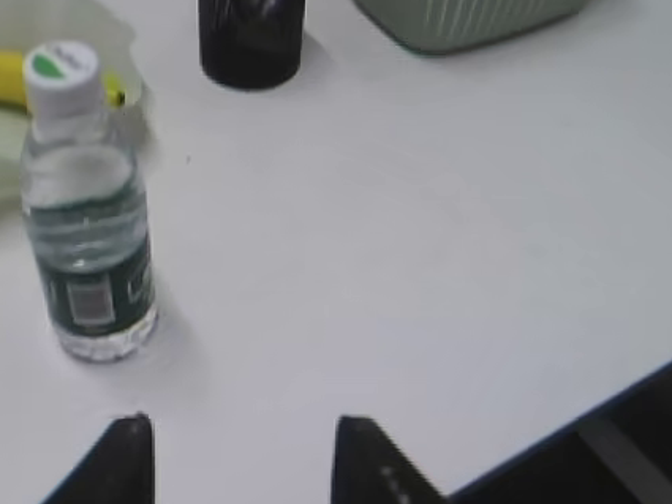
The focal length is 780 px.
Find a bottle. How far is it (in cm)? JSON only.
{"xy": [83, 185], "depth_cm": 33.4}
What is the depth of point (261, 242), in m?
0.471
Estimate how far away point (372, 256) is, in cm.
46.4
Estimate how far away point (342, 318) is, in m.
0.434
